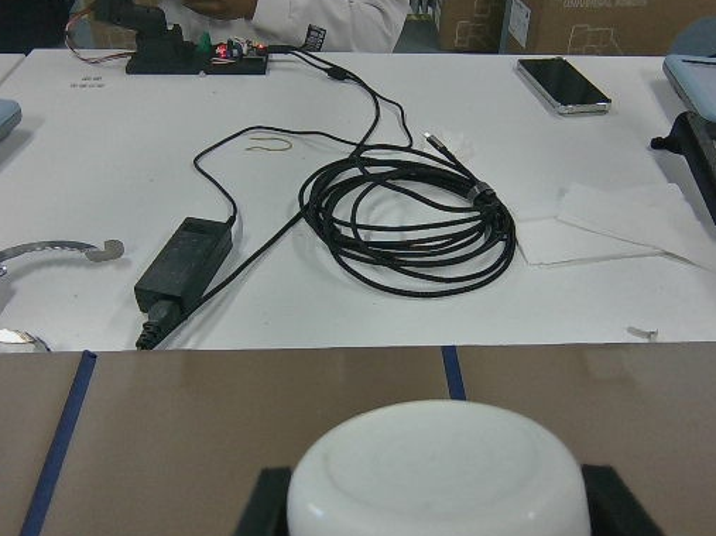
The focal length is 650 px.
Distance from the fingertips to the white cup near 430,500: 2 inches.
